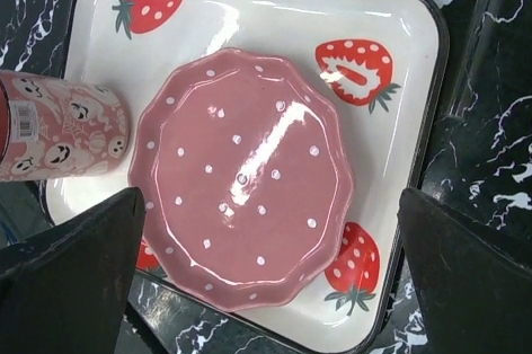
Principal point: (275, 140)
**Question:** What is the 3D position of the pink cup relative to the camera, given as x, y, z in centimeters with axes x forward, y left, z up?
**Answer:** (30.3, 18.1, 0.9)

